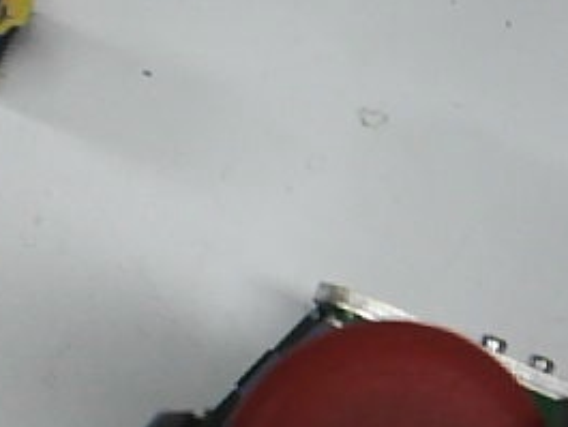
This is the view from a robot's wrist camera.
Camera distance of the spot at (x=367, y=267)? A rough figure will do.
13 in
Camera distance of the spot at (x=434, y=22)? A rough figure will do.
13 in
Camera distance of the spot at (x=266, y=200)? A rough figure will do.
13 in
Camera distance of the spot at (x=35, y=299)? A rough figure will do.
12 in
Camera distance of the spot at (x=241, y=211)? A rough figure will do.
13 in
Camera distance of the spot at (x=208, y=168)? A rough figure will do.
13 in
